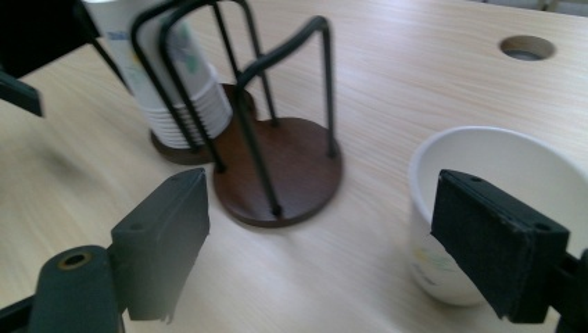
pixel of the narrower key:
not visible
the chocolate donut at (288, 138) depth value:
chocolate donut not found
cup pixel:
(523, 167)
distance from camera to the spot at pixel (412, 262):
6.7 inches
